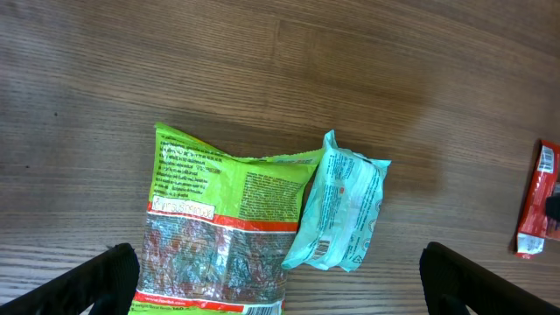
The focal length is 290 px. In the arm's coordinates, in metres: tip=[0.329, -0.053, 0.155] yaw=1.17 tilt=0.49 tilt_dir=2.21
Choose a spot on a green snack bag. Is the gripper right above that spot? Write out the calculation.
Green snack bag: at (224, 200)
Spot straight below the gripper: (233, 193)
Offset right in the image: about -0.008 m
Offset up in the image: about -0.005 m
Image right, in the arm's axes = (cos(yaw), sin(yaw)) = (cos(1.17), sin(1.17)) = (0.390, 0.921)
Image up, in the arm's axes = (-sin(yaw), cos(yaw)) = (-0.921, 0.390)
Move = offset right * image right + offset up * image up = -0.008 * (0.390, 0.921) + (-0.005) * (-0.921, 0.390) = (0.001, -0.009) m
Goal = tip + move = (0.329, -0.053) + (0.001, -0.009) = (0.330, -0.062) m
Distance to move = sqrt(0.001^2 + (-0.009)^2) = 0.009 m
Lined up (within 0.02 m)? 0.009 < 0.02, so yes
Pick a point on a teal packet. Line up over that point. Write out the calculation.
Teal packet: at (333, 237)
Spot straight below the gripper: (233, 193)
Offset right in the image: about 0.085 m
Offset up in the image: about -0.040 m
Image right, in the arm's axes = (cos(yaw), sin(yaw)) = (cos(1.17), sin(1.17)) = (0.390, 0.921)
Image up, in the arm's axes = (-sin(yaw), cos(yaw)) = (-0.921, 0.390)
Move = offset right * image right + offset up * image up = 0.085 * (0.390, 0.921) + (-0.040) * (-0.921, 0.390) = (0.070, 0.063) m
Goal = tip + move = (0.329, -0.053) + (0.070, 0.063) = (0.399, 0.010) m
Distance to move = sqrt(0.070^2 + 0.063^2) = 0.094 m
Lined up before the move (within 0.02 m)? 0.094 >= 0.02, so no
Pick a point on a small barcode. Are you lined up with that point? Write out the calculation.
Small barcode: at (545, 167)
Spot straight below the gripper: (233, 193)
Offset right in the image: about 0.401 m
Offset up in the image: about 0.018 m
Image right, in the arm's axes = (cos(yaw), sin(yaw)) = (cos(1.17), sin(1.17)) = (0.390, 0.921)
Image up, in the arm's axes = (-sin(yaw), cos(yaw)) = (-0.921, 0.390)
Move = offset right * image right + offset up * image up = 0.401 * (0.390, 0.921) + 0.018 * (-0.921, 0.390) = (0.140, 0.376) m
Goal = tip + move = (0.329, -0.053) + (0.140, 0.376) = (0.469, 0.323) m
Distance to move = sqrt(0.140^2 + 0.376^2) = 0.401 m
Lined up (within 0.02 m)? 0.401 >= 0.02, so no
